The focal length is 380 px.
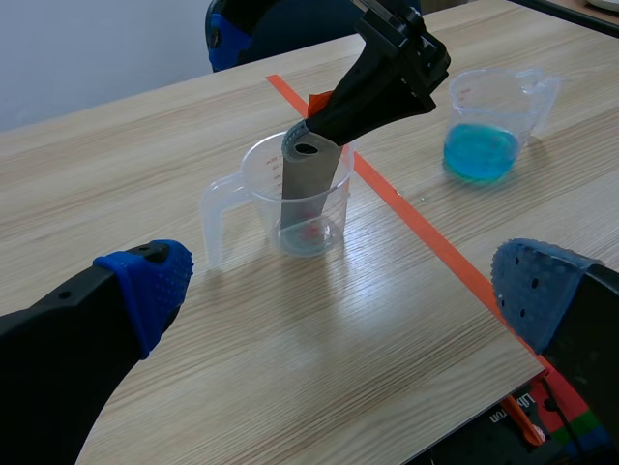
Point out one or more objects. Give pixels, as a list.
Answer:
- clear jug [253,189]

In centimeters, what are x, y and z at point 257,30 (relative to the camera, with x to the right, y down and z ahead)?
(-10.0, -38.3, 68.9)

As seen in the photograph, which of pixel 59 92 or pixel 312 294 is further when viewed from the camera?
pixel 59 92

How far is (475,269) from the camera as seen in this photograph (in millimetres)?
335

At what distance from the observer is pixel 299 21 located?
2.340 ft

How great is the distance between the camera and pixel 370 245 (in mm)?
363

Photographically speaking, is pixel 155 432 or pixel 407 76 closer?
pixel 407 76

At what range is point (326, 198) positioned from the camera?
0.952 ft

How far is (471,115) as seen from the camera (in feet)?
1.147

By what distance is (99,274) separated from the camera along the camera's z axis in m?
0.084

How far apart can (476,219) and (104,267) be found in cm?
35.8

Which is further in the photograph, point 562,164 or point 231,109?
point 231,109

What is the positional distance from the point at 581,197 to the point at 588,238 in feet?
0.191

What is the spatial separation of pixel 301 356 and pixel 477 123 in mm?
265

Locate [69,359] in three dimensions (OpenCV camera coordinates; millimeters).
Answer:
(-46, 23, 71)

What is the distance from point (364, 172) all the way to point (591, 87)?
365mm

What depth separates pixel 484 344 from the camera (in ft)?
0.955

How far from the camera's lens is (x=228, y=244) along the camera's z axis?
1.228ft
